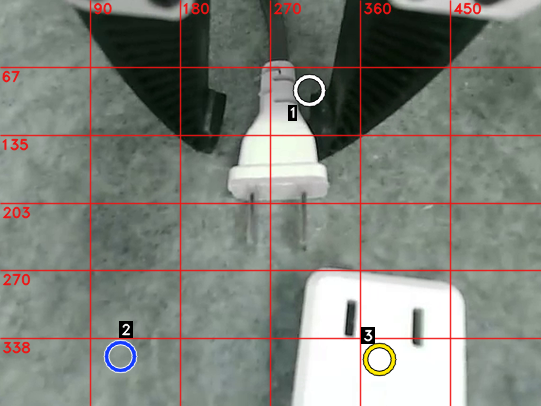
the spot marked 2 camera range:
9.9 cm
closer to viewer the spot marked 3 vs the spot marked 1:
The spot marked 3
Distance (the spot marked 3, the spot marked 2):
5.9 cm
